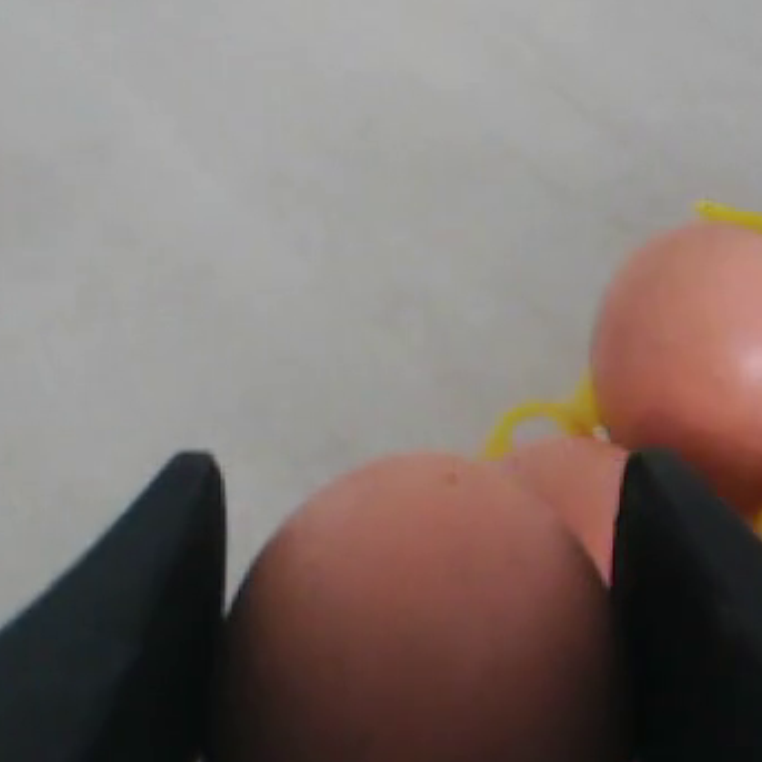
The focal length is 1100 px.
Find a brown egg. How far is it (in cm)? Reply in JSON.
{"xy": [419, 667], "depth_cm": 9.1}
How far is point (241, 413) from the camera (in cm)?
28.2
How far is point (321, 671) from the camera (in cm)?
9.2
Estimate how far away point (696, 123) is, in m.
0.315
